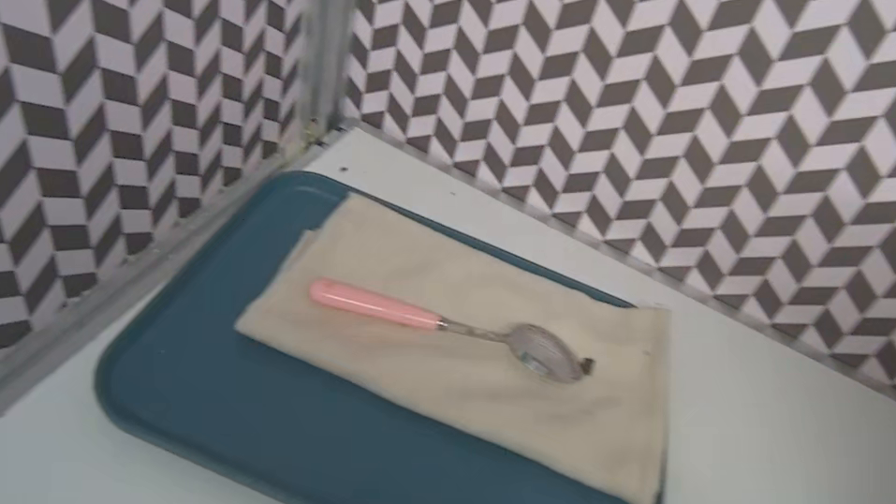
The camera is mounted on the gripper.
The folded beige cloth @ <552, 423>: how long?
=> 27.5 cm
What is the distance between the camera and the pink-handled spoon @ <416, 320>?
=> 42.0 cm
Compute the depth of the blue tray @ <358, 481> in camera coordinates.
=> 33.9 cm
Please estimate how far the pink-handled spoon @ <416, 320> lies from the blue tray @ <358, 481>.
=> 11.0 cm
